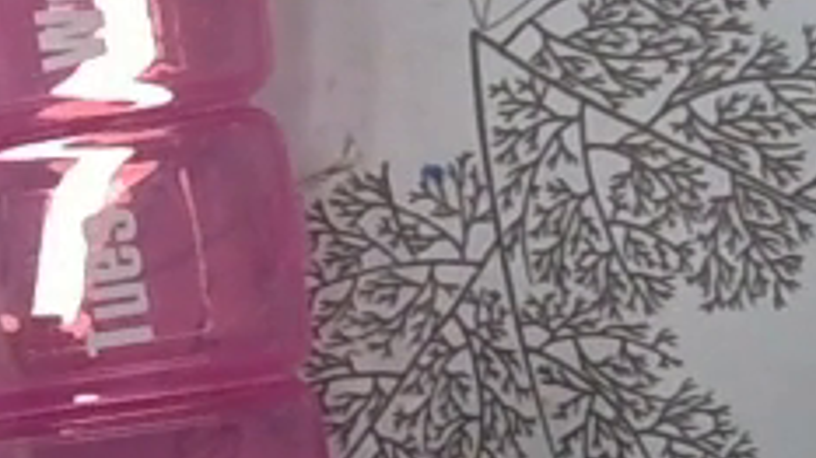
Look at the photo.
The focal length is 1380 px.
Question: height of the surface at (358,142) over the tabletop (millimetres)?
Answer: It's 0 millimetres up.

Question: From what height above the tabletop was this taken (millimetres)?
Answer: It's 161 millimetres up.

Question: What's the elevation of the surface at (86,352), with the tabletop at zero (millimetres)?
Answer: Its height is 23 millimetres.

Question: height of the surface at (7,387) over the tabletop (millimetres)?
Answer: It's 23 millimetres up.

